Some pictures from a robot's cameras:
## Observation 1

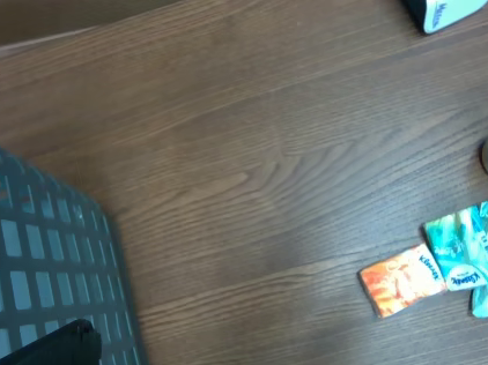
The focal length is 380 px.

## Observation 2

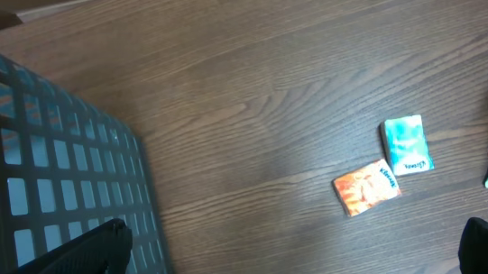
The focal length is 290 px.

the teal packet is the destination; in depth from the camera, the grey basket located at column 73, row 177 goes farther
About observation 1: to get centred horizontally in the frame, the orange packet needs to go left.
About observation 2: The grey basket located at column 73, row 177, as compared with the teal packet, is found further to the left in the image.
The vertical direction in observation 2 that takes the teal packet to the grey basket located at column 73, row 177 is down.
